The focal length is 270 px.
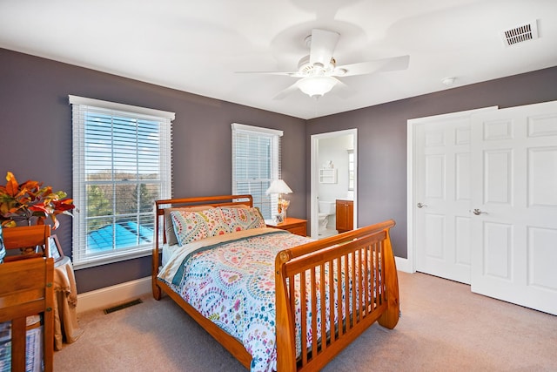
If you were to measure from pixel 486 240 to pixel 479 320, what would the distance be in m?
0.94

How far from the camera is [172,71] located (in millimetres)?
2764

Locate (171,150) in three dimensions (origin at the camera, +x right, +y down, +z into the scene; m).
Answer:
(-1.31, -0.44, 3.27)

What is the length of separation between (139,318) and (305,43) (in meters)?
2.91

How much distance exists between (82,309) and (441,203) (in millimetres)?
4359

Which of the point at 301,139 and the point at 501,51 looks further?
the point at 301,139

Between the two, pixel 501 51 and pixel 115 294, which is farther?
pixel 115 294

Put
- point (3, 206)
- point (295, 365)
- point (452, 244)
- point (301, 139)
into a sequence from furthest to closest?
point (301, 139), point (452, 244), point (3, 206), point (295, 365)

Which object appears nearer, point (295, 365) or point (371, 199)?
point (295, 365)

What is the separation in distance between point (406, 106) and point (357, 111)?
2.54 feet

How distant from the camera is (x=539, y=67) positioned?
267cm

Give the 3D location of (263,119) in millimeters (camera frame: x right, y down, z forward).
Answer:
(-248, -1075, 4316)

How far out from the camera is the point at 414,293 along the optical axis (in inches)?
121

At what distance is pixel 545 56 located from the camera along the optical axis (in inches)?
95.6

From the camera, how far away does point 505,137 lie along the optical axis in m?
2.84

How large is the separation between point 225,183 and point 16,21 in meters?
2.48

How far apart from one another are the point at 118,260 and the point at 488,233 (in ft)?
13.5

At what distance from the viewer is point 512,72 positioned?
2807 millimetres

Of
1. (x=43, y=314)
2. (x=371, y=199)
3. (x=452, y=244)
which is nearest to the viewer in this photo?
(x=43, y=314)

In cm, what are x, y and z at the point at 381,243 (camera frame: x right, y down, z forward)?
(92, 51, 238)

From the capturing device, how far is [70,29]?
2.00 m

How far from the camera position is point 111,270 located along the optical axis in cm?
287

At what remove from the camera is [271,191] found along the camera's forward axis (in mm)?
3988
